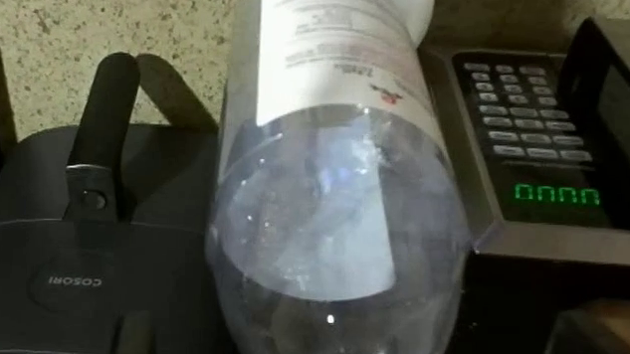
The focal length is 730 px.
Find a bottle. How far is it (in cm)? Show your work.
Pixel: (338, 234)
Edges: (210, 223), (455, 189)
Size in the image = √((455 − 210)² + (223 − 189)²) = 247 px
Physical size ≈ 7.2 cm
Depth = focal length × physical size ÷ size in the image = 730 × 7.2 ÷ 247 = 21.3 cm
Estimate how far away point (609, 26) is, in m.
0.482
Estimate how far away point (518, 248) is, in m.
0.361
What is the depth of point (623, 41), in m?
0.464
